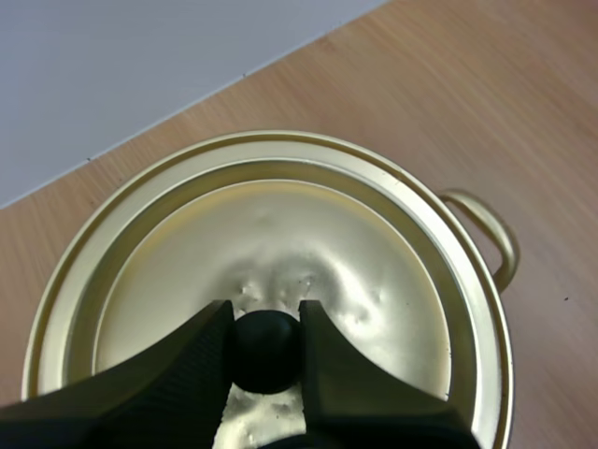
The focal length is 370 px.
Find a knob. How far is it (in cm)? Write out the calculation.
Pixel: (266, 352)
Edges: (265, 310), (265, 393)
Span in the image = 393 - 310 = 83 px
Real span ≈ 2.5 cm
Depth = focal length × real span / span in the image = 370 × 2.5 / 83 = 11.1 cm
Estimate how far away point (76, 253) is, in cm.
14.0
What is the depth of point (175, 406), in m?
0.076
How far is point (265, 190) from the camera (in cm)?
15.9
